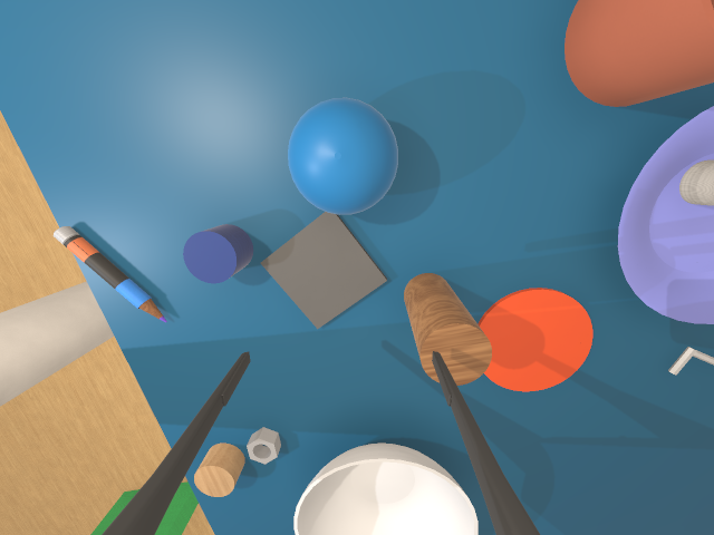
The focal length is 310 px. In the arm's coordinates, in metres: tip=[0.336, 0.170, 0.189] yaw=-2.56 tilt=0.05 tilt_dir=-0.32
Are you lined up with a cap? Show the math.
Cap: at (218, 253)
Spot straight below the gripper: (352, 287)
Error right in the picture ≈ -0.090 m
Error up in the picture ≈ 0.033 m
Picture right, in the arm's axes = (cos(yaw), sin(yaw)) = (cos(-2.56), sin(-2.56)) = (-0.836, -0.549)
Picture up, in the arm's axes = (-sin(yaw), cos(yaw)) = (0.549, -0.836)
Move = error right · picture right + error up · picture up = -0.090 · (-0.836, -0.549) + 0.033 · (0.549, -0.836) = (0.093, 0.022) m
Goal = tip + move = (0.336, 0.170) + (0.093, 0.022) = (0.429, 0.192) m
Length of the move = √(0.093² + 0.022²) = 0.096 m
Lined up (within 0.02 m)? 0.096 ≥ 0.02, so no
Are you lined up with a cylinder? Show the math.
Cylinder: at (445, 329)
Spot straight below the gripper: (352, 287)
Error right in the picture ≈ 0.053 m
Error up in the picture ≈ 0.006 m (measured in the arm's xy plane; from this camera angle, the point appears below the landing spot)
Picture right, in the arm's axes = (cos(yaw), sin(yaw)) = (cos(-2.56), sin(-2.56)) = (-0.836, -0.549)
Picture up, in the arm's axes = (-sin(yaw), cos(yaw)) = (0.549, -0.836)
Move = error right · picture right + error up · picture up = 0.053 · (-0.836, -0.549) + 0.006 · (0.549, -0.836) = (-0.041, -0.034) m
Goal = tip + move = (0.336, 0.170) + (-0.041, -0.034) = (0.295, 0.136) m
Length of the move = √((-0.041)² + (-0.034)²) = 0.053 m
Lined up (within 0.02 m)? 0.053 ≥ 0.02, so no
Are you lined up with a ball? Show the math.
Ball: at (343, 156)
Spot straight below the gripper: (352, 287)
Error right in the picture ≈ 0.001 m
Error up in the picture ≈ 0.092 m
Picture right, in the arm's axes = (cos(yaw), sin(yaw)) = (cos(-2.56), sin(-2.56)) = (-0.836, -0.549)
Picture up, in the arm's axes = (-sin(yaw), cos(yaw)) = (0.549, -0.836)
Move = error right · picture right + error up · picture up = 0.001 · (-0.836, -0.549) + 0.092 · (0.549, -0.836) = (0.050, -0.077) m
Goal = tip + move = (0.336, 0.170) + (0.050, -0.077) = (0.386, 0.093) m
Length of the move = √(0.050² + (-0.077)²) = 0.092 m
Lined up (within 0.02 m)? 0.092 ≥ 0.02, so no
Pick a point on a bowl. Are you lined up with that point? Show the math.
Bowl: at (384, 496)
Spot straight below the gripper: (352, 287)
Error right in the picture ≈ 0.028 m
Error up in the picture ≈ -0.218 m
Picture right, in the arm's axes = (cos(yaw), sin(yaw)) = (cos(-2.56), sin(-2.56)) = (-0.836, -0.549)
Picture up, in the arm's axes = (-sin(yaw), cos(yaw)) = (0.549, -0.836)
Move = error right · picture right + error up · picture up = 0.028 · (-0.836, -0.549) + (-0.218) · (0.549, -0.836) = (-0.143, 0.167) m
Goal = tip + move = (0.336, 0.170) + (-0.143, 0.167) = (0.193, 0.337) m
Length of the move = √((-0.143)² + 0.167²) = 0.220 m
Lined up (within 0.02 m)? 0.220 ≥ 0.02, so no
